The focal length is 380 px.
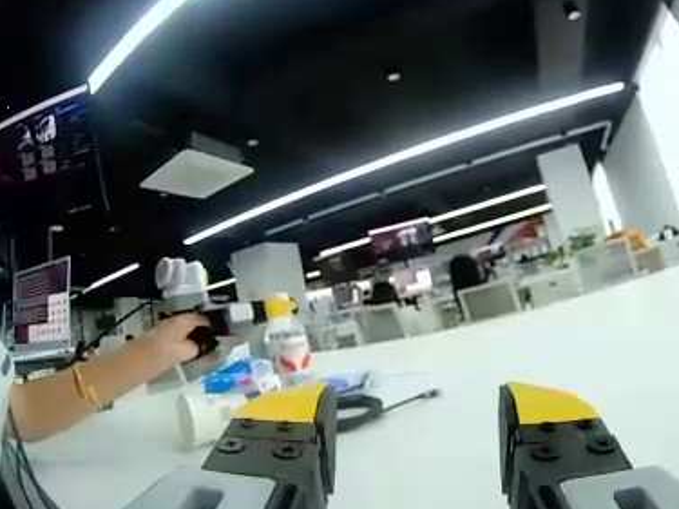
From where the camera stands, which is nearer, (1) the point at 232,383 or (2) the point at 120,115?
(1) the point at 232,383

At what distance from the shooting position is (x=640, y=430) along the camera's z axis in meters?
0.19

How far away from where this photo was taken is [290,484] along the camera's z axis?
0.07 m

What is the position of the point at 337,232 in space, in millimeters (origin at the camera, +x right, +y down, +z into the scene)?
(-24, -302, 5422)

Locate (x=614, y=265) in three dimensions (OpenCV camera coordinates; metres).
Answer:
(2.036, 0.127, 2.361)

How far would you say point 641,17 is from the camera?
2.38 metres

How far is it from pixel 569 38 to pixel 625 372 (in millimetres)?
3542

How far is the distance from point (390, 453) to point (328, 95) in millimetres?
3501

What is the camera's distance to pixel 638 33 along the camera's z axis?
2.62m

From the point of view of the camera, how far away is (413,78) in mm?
3338

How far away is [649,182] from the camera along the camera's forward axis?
3.49 meters

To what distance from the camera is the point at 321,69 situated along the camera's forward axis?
9.984ft

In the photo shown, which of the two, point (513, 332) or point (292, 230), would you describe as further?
point (292, 230)

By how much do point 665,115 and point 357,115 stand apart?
333.6cm

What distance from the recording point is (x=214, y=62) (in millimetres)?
2711

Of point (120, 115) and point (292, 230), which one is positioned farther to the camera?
point (292, 230)

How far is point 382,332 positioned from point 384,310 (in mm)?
179

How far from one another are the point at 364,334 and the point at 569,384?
109.09 inches

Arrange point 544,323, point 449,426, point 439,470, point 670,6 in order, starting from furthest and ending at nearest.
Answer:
point 670,6, point 544,323, point 449,426, point 439,470

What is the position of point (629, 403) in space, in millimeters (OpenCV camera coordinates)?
(229, 132, 235)

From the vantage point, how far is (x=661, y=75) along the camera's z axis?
8.352ft

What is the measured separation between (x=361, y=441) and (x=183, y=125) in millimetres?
3668

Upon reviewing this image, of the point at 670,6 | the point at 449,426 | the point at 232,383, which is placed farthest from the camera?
the point at 670,6
